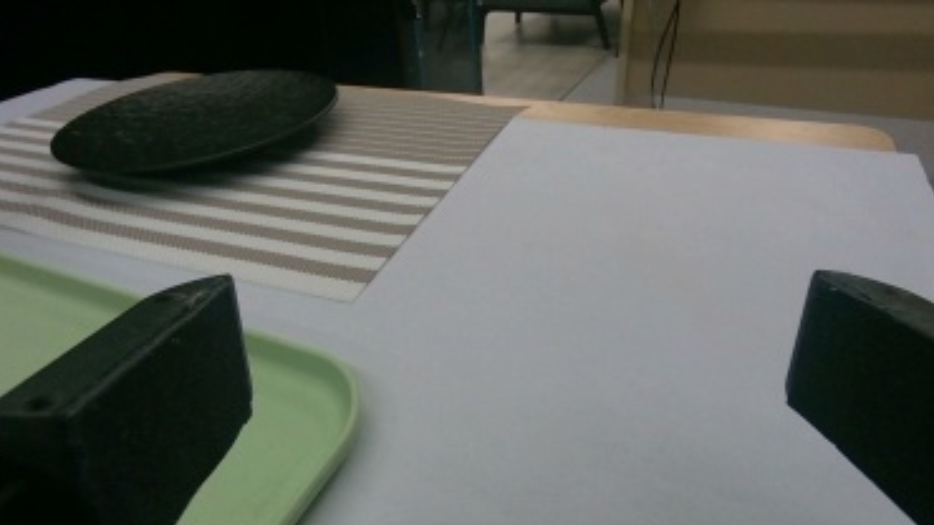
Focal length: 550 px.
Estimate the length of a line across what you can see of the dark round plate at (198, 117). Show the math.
Actual size ≈ 20.7 cm
Edge pixels: (51, 153), (338, 92)
Apparent size = √((338 − 51)² + (153 − 92)²) = 293 px
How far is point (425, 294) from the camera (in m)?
0.264
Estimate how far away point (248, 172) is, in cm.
38.3
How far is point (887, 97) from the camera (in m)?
1.279
